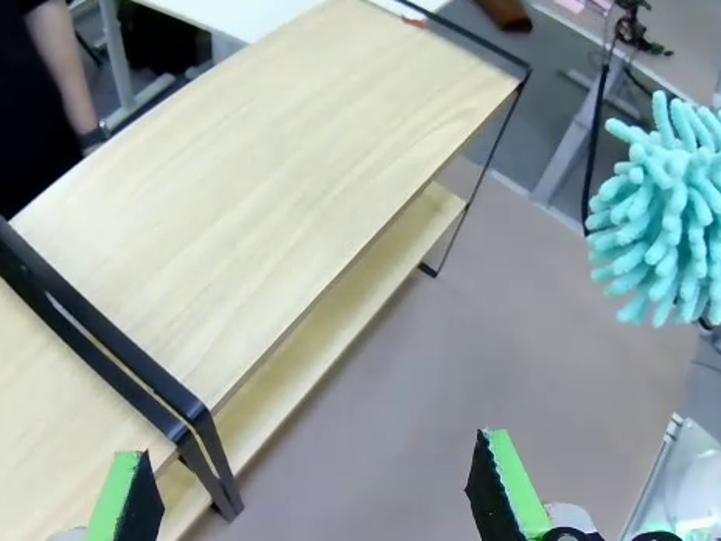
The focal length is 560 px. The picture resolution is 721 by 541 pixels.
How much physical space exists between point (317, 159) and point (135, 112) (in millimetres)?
1951

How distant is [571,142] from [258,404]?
1.61m

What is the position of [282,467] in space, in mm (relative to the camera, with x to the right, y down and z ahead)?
(-87, 221, 604)

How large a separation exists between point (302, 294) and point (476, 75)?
0.896 feet

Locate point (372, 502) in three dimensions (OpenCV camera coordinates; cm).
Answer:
(1.6, 26.0, 59.7)

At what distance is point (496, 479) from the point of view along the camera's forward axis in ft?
0.38

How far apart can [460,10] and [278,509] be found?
276.7cm

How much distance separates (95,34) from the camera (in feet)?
7.15

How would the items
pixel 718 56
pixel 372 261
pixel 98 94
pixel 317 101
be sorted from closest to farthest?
pixel 317 101
pixel 372 261
pixel 718 56
pixel 98 94

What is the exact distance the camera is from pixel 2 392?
0.27 metres

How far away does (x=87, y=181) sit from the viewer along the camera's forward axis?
1.180ft

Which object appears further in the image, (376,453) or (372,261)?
(376,453)

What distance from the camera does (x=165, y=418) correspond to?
0.27 m

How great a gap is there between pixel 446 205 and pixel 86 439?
462 millimetres

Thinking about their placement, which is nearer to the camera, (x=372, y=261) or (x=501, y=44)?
(x=372, y=261)

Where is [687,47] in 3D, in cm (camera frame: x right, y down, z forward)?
(101.0, -69.4, 143.7)

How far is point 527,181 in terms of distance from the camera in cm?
210.9

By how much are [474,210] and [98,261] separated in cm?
61.8

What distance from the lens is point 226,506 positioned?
1.545 ft

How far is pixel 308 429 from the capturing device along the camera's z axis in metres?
0.63

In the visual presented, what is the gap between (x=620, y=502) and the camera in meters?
0.63

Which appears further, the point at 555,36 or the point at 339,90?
the point at 555,36

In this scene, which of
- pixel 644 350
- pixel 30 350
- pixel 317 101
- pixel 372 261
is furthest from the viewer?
pixel 644 350
